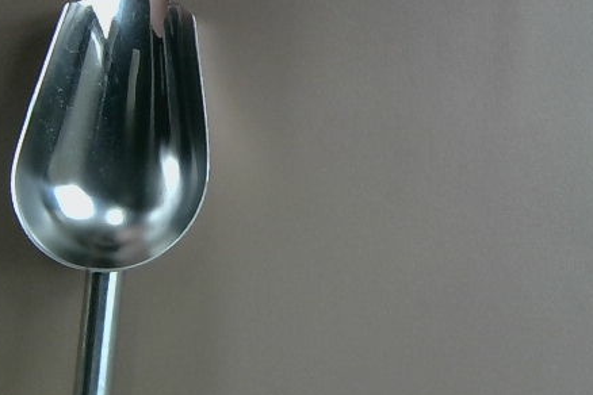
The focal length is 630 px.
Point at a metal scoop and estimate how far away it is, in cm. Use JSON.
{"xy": [108, 145], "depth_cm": 33.4}
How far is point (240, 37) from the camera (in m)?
0.355
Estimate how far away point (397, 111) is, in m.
0.356
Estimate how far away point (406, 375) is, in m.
0.358
